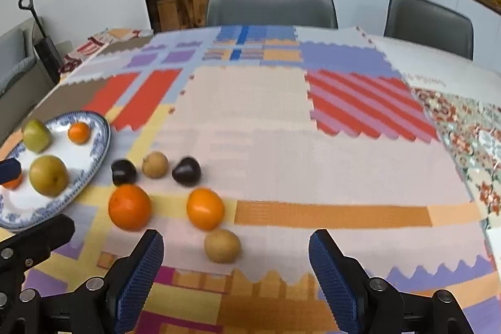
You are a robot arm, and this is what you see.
Side to side, the width of the small tan-skinned round fruit at (222, 243) is about 3 cm.
Seen from the camera, the tan fruit at (47, 174) lies at a depth of 22 cm.
The blue-rimmed plate at (22, 208) and the small tan-skinned round fruit at (222, 243) differ in depth, and the closer of them is the small tan-skinned round fruit.
